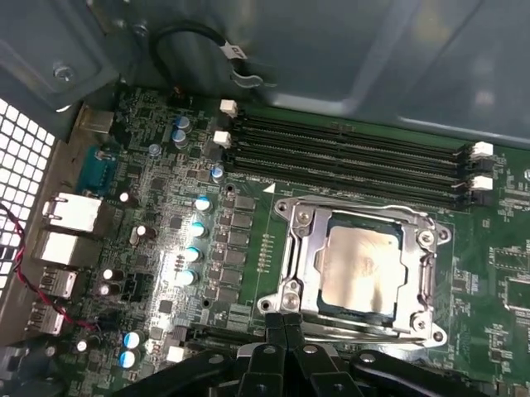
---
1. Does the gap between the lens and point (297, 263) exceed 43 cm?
No.
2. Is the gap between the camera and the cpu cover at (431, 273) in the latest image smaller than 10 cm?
No.
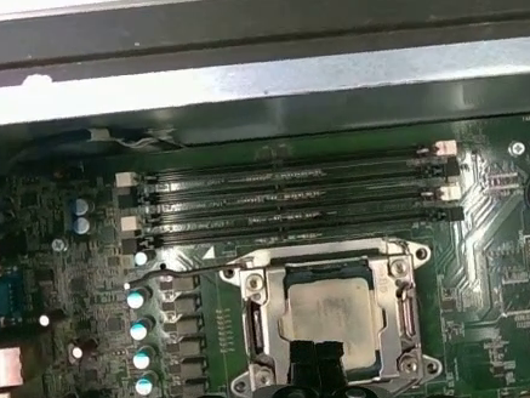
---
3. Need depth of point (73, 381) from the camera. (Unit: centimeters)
24.3 cm.
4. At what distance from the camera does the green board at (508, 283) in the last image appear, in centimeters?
23.1 cm.
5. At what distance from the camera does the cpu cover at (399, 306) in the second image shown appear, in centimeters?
22.8 cm.
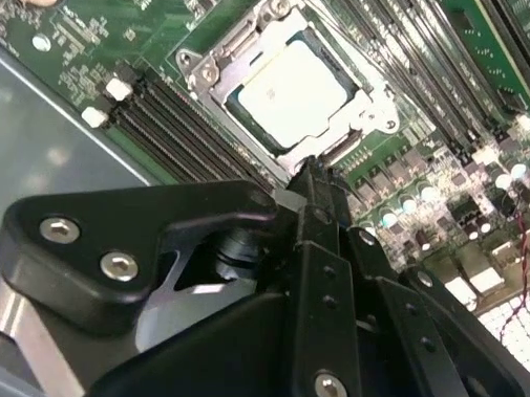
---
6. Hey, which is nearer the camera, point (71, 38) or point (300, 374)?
Point (300, 374).
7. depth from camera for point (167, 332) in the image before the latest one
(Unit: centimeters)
23.9 cm.
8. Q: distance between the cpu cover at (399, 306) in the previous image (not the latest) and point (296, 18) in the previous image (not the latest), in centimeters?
17.6 cm.
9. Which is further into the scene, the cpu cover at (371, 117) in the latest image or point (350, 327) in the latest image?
The cpu cover at (371, 117) in the latest image.
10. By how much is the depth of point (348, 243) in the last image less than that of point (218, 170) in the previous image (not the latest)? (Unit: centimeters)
11.8 cm.
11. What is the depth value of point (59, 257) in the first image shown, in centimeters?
15.6 cm.
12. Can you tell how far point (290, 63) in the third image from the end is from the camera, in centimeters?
17.2 cm.
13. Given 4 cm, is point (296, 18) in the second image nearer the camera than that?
No.
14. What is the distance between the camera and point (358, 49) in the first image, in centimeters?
15.2 cm.
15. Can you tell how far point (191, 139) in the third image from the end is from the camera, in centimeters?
20.1 cm.
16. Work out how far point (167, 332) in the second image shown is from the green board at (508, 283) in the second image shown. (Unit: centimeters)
16.8 cm.
